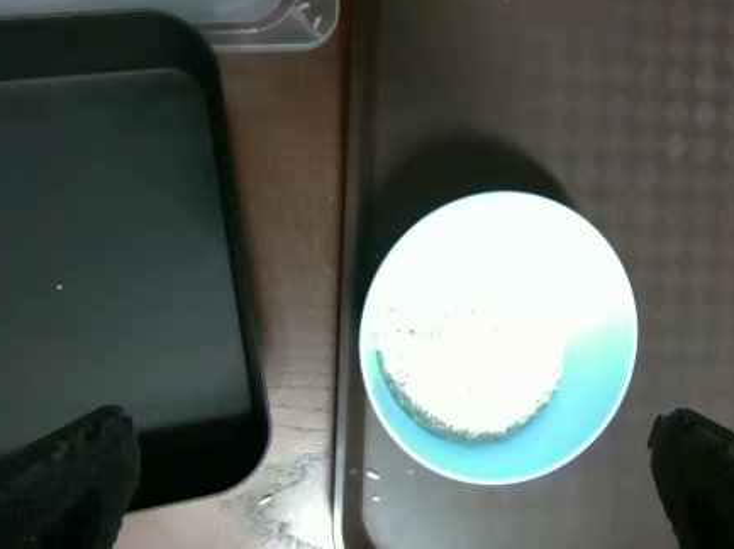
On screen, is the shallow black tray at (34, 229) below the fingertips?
Nope.
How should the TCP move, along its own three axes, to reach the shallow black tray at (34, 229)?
Left 15.2 cm, down 2.5 cm, forward 14.0 cm.
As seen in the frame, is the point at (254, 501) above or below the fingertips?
Below.
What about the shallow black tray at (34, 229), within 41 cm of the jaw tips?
Yep.
